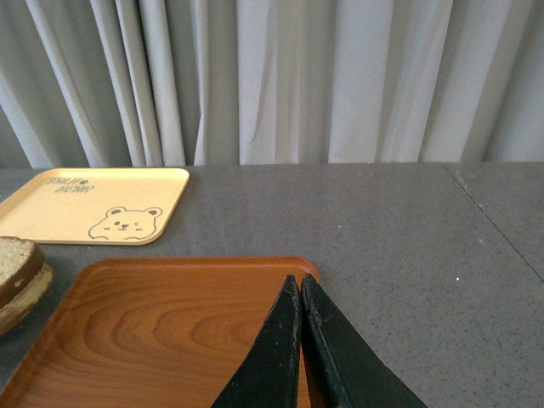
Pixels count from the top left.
**Question:** Give me the range from the camera to the point at (374, 179). Answer in inches.
**Answer:** About 25.5 inches

**Question:** How far is the point at (212, 185) from me, looking through this camera? Answer in inches.
**Answer:** About 25.2 inches

**Question:** How far from the camera would you say the point at (286, 120) is? Answer in inches.
**Answer:** About 25.4 inches

**Question:** I'm wondering how far the point at (286, 120) is from the point at (212, 185). Answer in inches.
**Answer:** About 7.4 inches

**Question:** So how far is the point at (374, 179) from the point at (117, 61)? Answer in inches.
**Answer:** About 20.1 inches

**Question:** Estimate the real-world distance between the point at (201, 136) and the point at (293, 175). Answer in inches.
**Answer:** About 7.7 inches

**Question:** Distance of the point at (117, 61) from the lens? Answer in inches.
**Answer:** About 23.0 inches

**Question:** what depth is the point at (201, 136) at
Answer in inches.
**Answer:** About 26.2 inches

